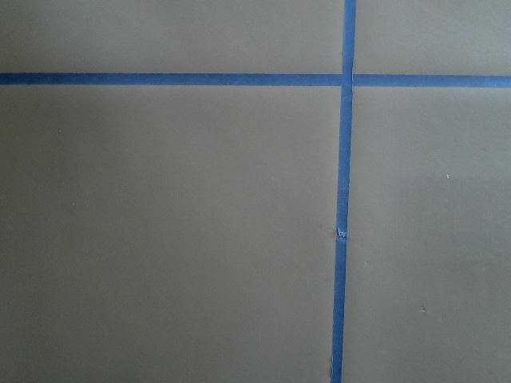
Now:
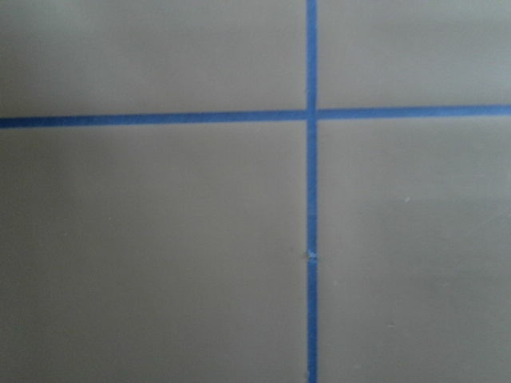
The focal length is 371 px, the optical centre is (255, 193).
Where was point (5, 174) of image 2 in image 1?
[7, 136]
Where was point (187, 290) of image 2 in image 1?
[205, 267]
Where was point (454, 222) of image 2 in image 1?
[496, 201]
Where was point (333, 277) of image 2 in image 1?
[363, 257]
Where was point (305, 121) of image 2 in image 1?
[340, 87]
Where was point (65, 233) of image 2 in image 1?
[72, 203]
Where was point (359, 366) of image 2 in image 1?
[387, 352]
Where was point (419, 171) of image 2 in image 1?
[461, 145]
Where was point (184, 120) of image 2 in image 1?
[207, 82]
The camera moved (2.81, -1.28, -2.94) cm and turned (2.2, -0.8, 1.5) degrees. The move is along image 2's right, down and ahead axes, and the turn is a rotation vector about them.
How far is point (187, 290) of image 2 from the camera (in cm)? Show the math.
In image 1: (205, 267)
Lens distortion: small
Without the rotation = (205, 267) rotated by (-2.2, 0.8, -1.5) degrees = (212, 283)
Shift in x = 212 - 187 = 25 px
Pixels from centre = 212 - 255 = -43 px
Depth = (focal length × move right - pixels from centre × move ahead) / shift = (371 × 2.81 - (-43) × (-2.94)) / 25 = (1042.51 - 126.42) / 25 = 916.09 / 25 = 36.6 cm
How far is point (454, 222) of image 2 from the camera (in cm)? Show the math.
In image 1: (496, 201)
Lens distortion: small
Without the rotation = (496, 201) rotated by (-2.2, 0.8, -1.5) degrees = (504, 209)
Shift in x = 504 - 454 = 50 px
Pixels from centre = 504 - 255 = 249 px
Depth = (focal length × move right - pixels from centre × move ahead) / shift = (371 × 2.81 - 249 × (-2.94)) / 50 = (1042.51 - (-732.06)) / 50 = 1774.57 / 50 = 35.5 cm
